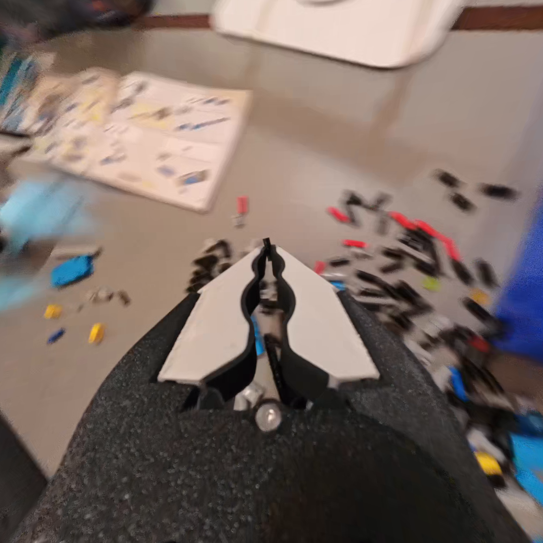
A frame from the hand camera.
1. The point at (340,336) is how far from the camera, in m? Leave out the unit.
0.075
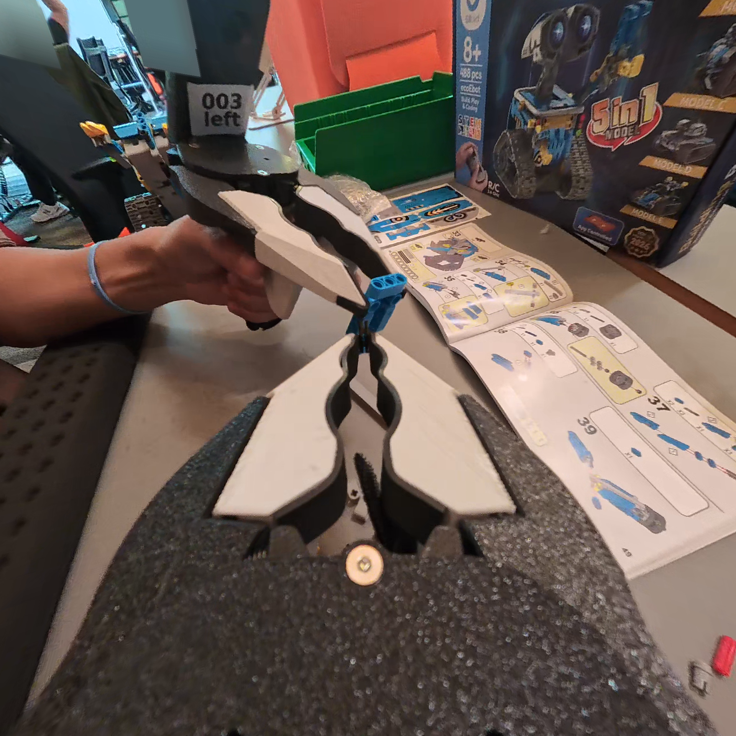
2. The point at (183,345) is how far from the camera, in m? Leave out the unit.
0.327
